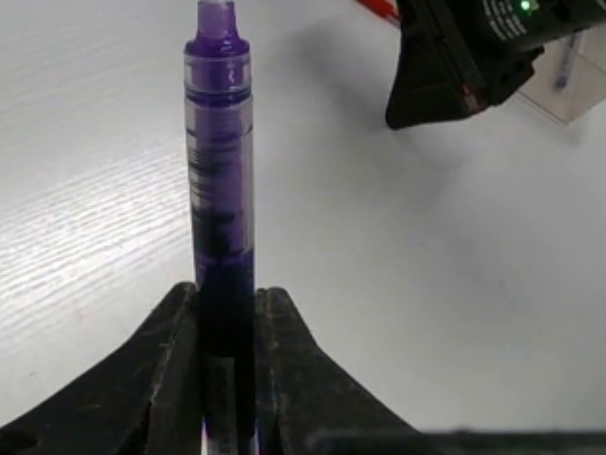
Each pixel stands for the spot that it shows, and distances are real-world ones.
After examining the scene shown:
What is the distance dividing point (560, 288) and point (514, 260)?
4.0 centimetres

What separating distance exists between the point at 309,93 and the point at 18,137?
0.195 m

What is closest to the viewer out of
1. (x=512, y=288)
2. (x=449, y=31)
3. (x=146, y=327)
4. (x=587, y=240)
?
(x=146, y=327)

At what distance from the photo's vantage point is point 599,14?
37.8 cm

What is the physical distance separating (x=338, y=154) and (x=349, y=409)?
417 mm

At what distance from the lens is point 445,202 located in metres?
0.519

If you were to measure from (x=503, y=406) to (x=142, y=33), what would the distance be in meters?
0.325

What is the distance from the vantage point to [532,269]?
52.9 cm

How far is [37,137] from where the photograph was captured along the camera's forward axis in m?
0.411

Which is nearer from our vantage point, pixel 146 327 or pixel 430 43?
pixel 146 327

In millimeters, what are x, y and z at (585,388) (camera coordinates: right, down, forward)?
(187, 107, 509)

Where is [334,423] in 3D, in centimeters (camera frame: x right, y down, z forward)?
(0.3, 2.1, 8.2)

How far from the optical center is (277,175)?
0.469 metres

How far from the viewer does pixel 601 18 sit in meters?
0.379

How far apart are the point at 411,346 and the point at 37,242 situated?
0.748 ft

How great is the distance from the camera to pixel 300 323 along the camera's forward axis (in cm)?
12.1

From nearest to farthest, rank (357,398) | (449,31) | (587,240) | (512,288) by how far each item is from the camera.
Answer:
(357,398) → (449,31) → (512,288) → (587,240)

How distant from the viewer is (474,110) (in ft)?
1.453

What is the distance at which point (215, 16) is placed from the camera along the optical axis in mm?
98

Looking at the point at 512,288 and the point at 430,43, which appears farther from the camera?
the point at 512,288

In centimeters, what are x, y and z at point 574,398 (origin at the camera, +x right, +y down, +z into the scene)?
(17.7, 11.2, 50.1)

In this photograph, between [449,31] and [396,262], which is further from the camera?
[396,262]

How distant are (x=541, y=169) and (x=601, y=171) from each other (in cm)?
6.2
